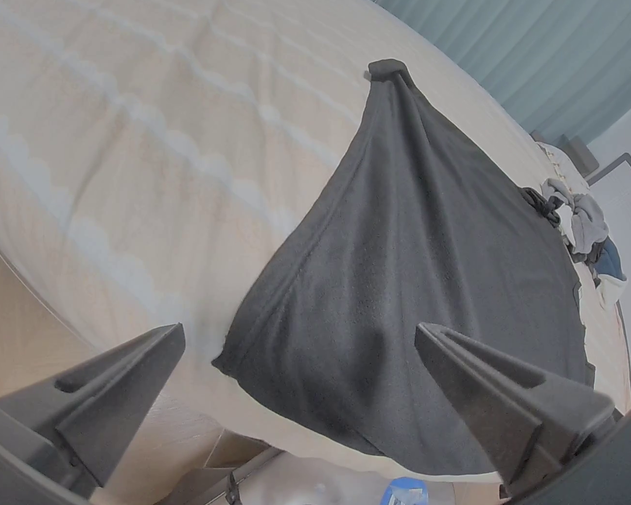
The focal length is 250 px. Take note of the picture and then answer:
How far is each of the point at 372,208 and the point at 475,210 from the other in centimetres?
16.1

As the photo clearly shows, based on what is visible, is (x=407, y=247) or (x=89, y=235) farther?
(x=407, y=247)

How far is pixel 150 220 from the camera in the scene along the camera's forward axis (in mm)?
109

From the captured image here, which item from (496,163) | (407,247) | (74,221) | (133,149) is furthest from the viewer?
(496,163)

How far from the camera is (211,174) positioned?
13.3cm

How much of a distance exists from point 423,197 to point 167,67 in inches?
9.48

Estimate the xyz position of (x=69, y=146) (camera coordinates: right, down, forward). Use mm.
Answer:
(-137, -53, 94)

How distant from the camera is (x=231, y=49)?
185mm

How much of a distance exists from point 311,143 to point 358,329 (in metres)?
0.136

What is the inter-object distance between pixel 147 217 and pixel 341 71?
283 millimetres

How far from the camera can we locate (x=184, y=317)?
0.104 meters

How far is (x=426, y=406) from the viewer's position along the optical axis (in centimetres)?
13.8

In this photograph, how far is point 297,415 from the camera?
0.360 ft

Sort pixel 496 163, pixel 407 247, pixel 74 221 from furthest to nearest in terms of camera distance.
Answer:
pixel 496 163 > pixel 407 247 > pixel 74 221

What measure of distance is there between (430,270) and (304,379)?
0.119 metres

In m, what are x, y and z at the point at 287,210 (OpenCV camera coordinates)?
(-0.017, -0.025, 0.148)

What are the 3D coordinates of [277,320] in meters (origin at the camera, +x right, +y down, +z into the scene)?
(-0.018, 0.032, 0.118)

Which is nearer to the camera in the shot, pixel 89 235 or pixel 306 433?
pixel 89 235

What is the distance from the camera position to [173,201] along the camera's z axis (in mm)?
117

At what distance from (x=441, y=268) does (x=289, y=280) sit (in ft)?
0.410

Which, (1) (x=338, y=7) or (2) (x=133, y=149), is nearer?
(2) (x=133, y=149)

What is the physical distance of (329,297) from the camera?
0.135 metres

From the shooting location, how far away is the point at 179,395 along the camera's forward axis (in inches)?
4.08
